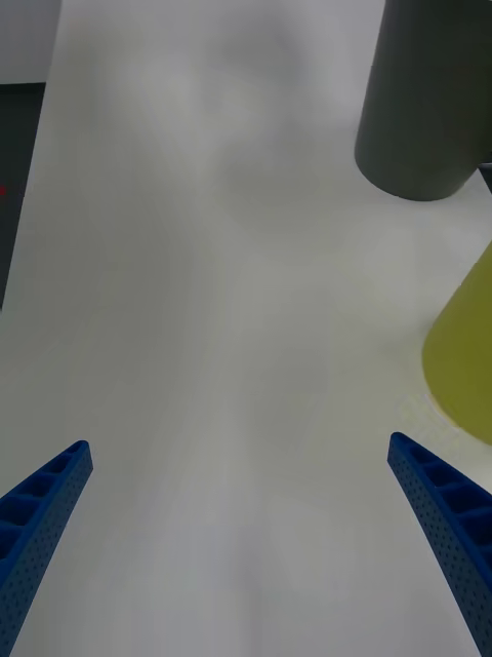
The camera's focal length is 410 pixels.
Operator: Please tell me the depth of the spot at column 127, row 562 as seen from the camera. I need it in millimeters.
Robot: 314 mm.
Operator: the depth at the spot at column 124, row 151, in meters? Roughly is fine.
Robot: 0.53 m.
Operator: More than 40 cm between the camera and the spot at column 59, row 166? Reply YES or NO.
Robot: YES.
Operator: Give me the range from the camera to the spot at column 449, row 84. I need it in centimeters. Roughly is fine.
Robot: 39 cm.
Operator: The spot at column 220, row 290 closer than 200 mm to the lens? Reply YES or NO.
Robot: NO.
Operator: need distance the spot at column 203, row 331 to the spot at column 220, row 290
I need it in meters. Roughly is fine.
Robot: 0.05 m.
